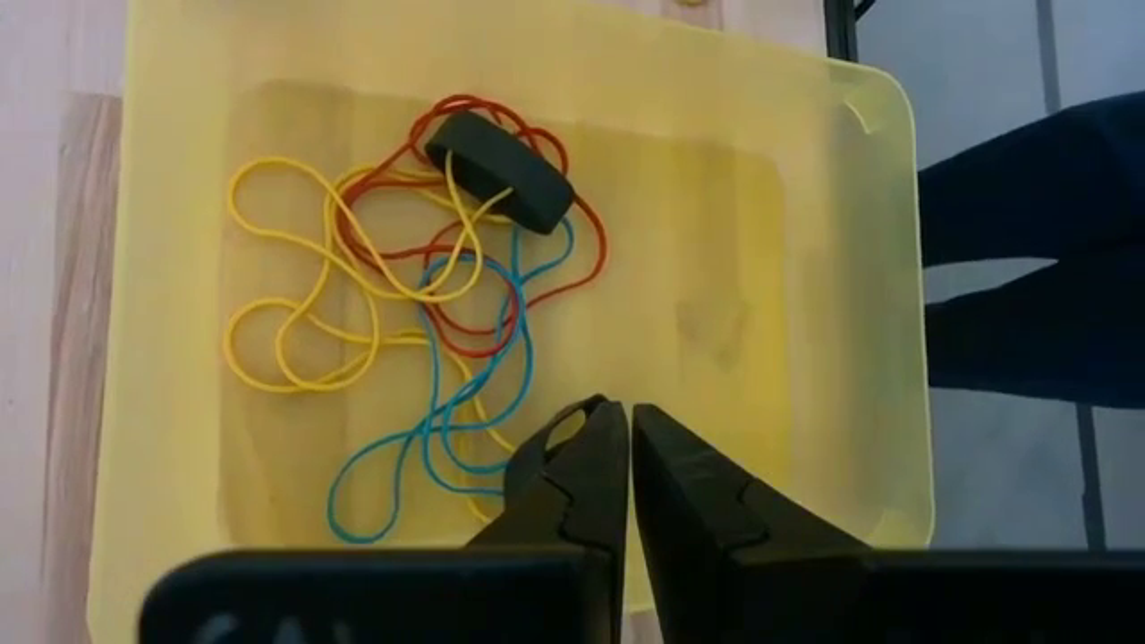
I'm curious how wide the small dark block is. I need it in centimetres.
around 2.8 centimetres
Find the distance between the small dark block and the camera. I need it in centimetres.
around 20.9 centimetres
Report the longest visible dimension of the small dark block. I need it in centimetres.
around 5.5 centimetres
